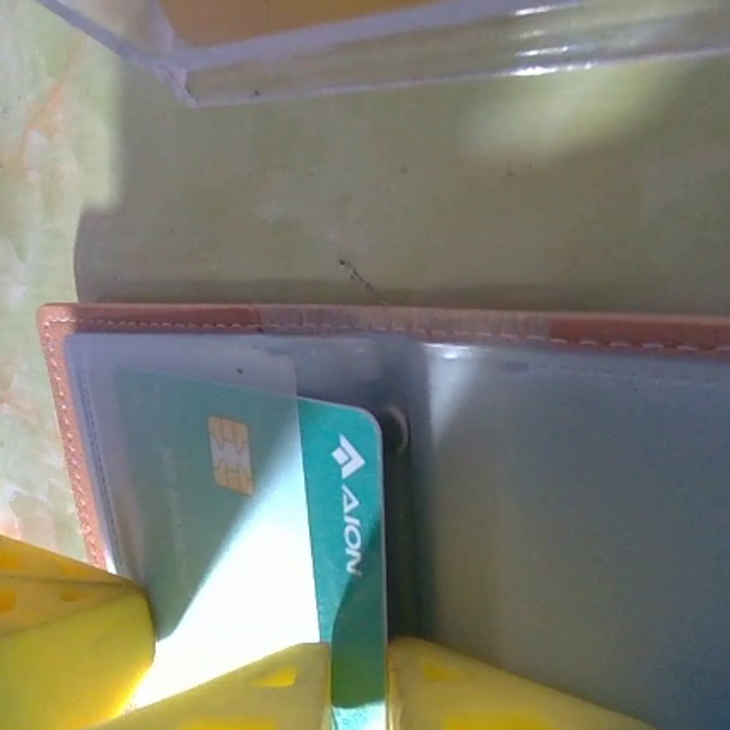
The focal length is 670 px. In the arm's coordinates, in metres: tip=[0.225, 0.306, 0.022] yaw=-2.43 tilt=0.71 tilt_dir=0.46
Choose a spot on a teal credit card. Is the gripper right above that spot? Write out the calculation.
Teal credit card: at (257, 512)
Going straight down, the gripper lands at: (359, 672)
Error right in the image ≈ -0.017 m
Error up in the image ≈ 0.020 m
Image right, in the arm's axes = (cos(yaw), sin(yaw)) = (cos(-2.43), sin(-2.43)) = (-0.757, -0.653)
Image up, in the arm's axes = (-sin(yaw), cos(yaw)) = (0.653, -0.757)
Move = error right · image right + error up · image up = -0.017 · (-0.757, -0.653) + 0.020 · (0.653, -0.757) = (0.026, -0.004) m
New position = tip + move = (0.225, 0.306) + (0.026, -0.004) = (0.251, 0.302) m
Distance to move = √(0.026² + (-0.004)²) = 0.026 m
Lined up (within 0.02 m)? 0.026 ≥ 0.02, so no
